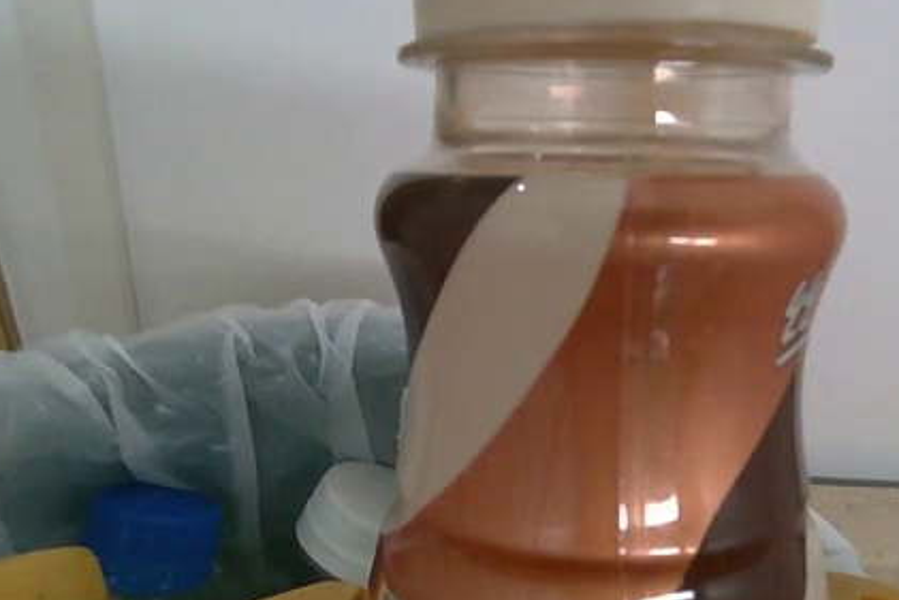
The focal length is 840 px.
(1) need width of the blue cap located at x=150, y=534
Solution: 1.2in
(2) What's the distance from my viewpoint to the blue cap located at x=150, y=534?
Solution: 7.7in
